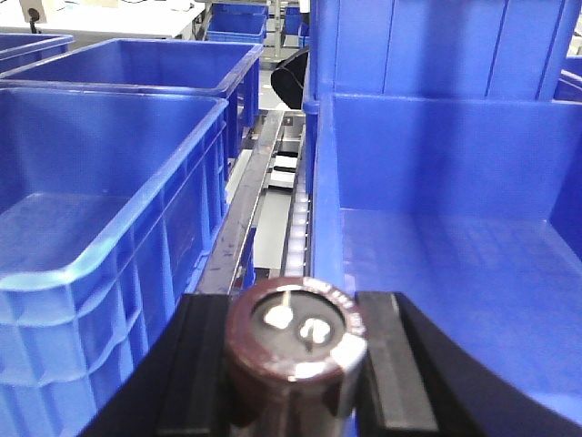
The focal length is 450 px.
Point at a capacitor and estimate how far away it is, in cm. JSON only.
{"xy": [296, 331], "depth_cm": 9.0}
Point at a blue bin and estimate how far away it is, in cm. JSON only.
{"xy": [112, 177], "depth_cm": 66.2}
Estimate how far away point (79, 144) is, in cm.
63.8
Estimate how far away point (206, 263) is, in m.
0.518
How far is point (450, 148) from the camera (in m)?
0.588
